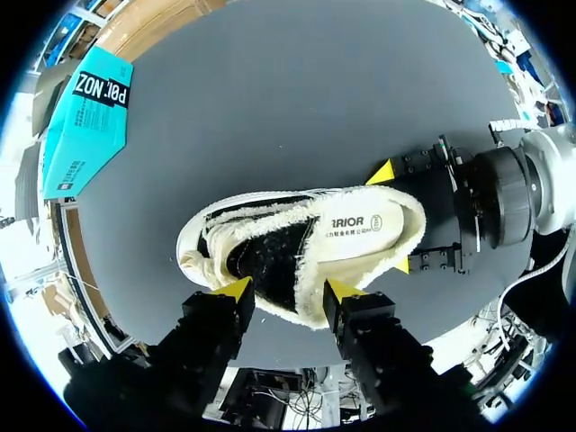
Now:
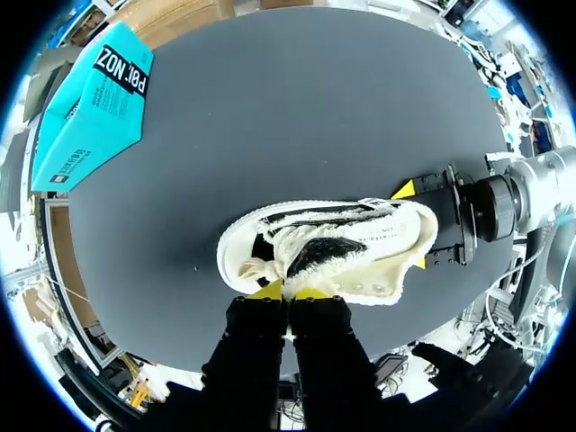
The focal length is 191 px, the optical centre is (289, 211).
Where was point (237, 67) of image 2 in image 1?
[200, 65]
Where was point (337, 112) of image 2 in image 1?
[296, 92]
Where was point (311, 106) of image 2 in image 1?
[267, 91]
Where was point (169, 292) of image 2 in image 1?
[155, 282]
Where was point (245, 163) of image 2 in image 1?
[204, 159]
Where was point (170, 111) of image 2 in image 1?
[147, 117]
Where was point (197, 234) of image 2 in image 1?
[171, 229]
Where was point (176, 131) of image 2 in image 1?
[151, 136]
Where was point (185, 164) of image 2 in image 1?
[159, 165]
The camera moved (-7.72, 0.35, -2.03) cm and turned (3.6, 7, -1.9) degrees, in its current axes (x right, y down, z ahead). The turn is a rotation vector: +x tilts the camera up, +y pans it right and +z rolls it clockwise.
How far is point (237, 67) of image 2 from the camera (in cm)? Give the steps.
Match in image 1: (200, 65)
Lens distortion: too large to triangulate
Depth ≈ 22.4 cm
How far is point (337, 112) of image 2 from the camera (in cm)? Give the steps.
Match in image 1: (296, 92)
Lens distortion: too large to triangulate
Depth ≈ 22.5 cm
